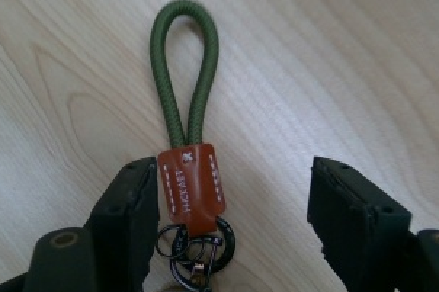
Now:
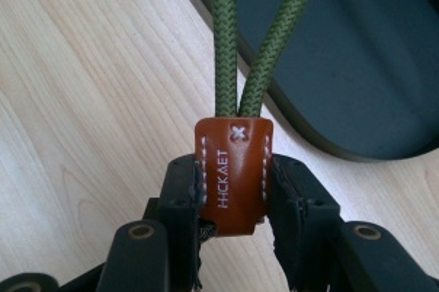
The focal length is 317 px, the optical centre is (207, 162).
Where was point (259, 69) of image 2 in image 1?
moved
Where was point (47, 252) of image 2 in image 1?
[28, 181]
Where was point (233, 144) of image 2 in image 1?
moved
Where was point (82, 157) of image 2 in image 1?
[63, 27]
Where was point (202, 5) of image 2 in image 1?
out of view
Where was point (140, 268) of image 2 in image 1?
on the gripper
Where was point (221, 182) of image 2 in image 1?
moved
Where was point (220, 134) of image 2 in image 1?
moved
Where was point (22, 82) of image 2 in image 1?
out of view
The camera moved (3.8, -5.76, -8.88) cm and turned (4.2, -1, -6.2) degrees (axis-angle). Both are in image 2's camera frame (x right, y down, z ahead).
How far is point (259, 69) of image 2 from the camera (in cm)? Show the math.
Match in image 1: it moved, so can't triangulate
Depth by eye ≈ 9.6 cm
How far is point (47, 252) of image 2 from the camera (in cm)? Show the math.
Match in image 1: (28, 181)
Lens distortion: small
With the camera's turn undone = (28, 181) rotated by (-4.2, 1, 6.2) degrees = (32, 185)
Disparity in y = 185 − 252 = -67 px
Pixels from centre = 185 − 162 = 23 px
Depth = (focal length × move down − pixels from centre × move ahead) ÷ disparity = (317 × (-5.76) − 23 × (-8.88)) ÷ (-67) = (-1825.92 − (-204.24)) ÷ (-67) = -1621.68 ÷ (-67) = 24.2 cm
